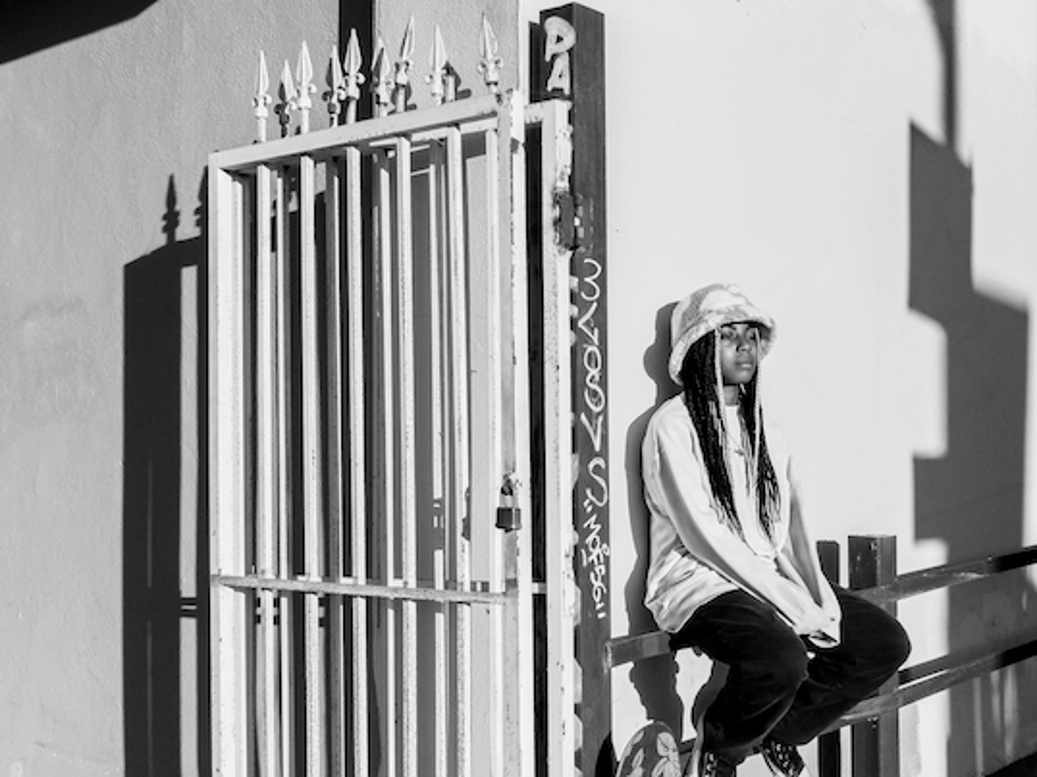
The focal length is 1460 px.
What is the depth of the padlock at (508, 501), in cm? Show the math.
Edges: (505, 473), (508, 532)
Real span ≈ 13.9 cm
Apparent span = √((508 − 505)² + (532 − 473)²) = 59 px
Distance from the camera = focal length × real span / apparent span = 1460 × 13.9 / 59 = 344.0 cm
